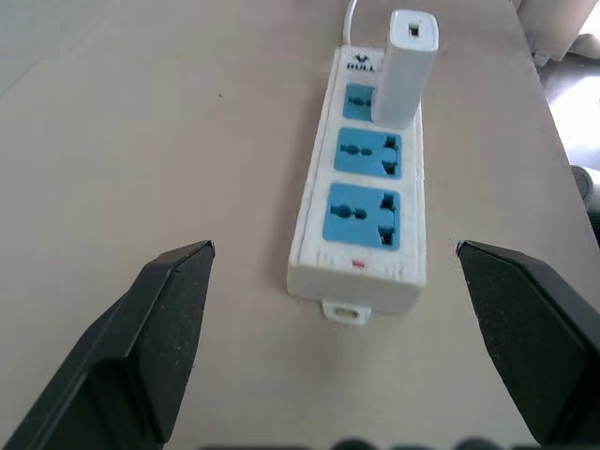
- Looking at this photo, what's the depth of the charger at (405,66), in centimeters?
- Around 17.3 cm.
- What distance is the spot at pixel (549,421) from the camera at, in centimeters?
- 6.6 cm from the camera.
- Let me know the depth of the power strip at (365,188). Measure in centimeters.
- It's about 17.5 cm away.
- Between the spot at pixel (337,230) and the spot at pixel (565,392), which is further from where the shot was taken?
- The spot at pixel (337,230), I'd say.
- Give me the depth of the spot at pixel (427,404). Measure in centimeters.
- Estimated at 15.4 cm.
- Kindly provide the distance between the power strip at (365,188) and the spot at pixel (337,230). Measure in centimeters.
- They're about 2.8 cm apart.
